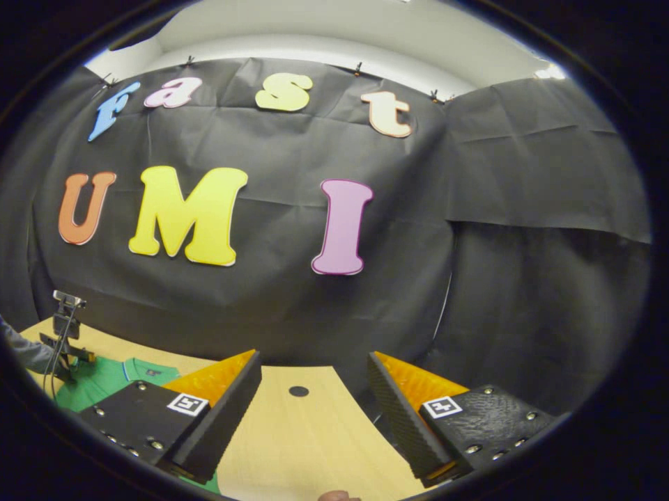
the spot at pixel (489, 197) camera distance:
621 mm
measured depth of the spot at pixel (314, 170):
647 mm
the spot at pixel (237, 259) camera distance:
564 mm
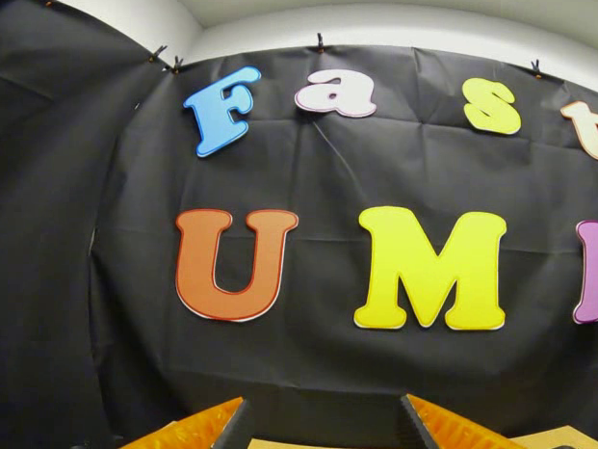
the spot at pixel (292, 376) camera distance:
571 mm
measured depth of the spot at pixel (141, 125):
880 mm
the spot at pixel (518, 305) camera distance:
517 mm
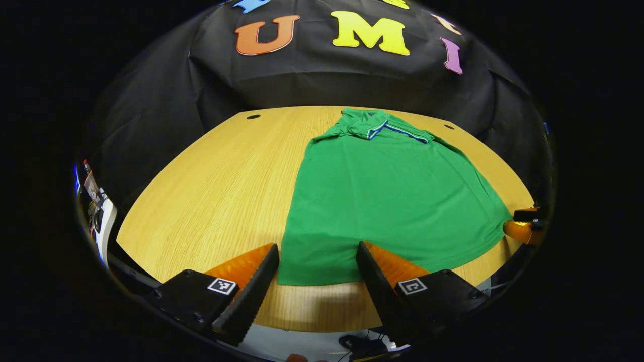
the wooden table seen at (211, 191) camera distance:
207 mm
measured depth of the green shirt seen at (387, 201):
187 mm
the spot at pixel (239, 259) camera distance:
103 mm
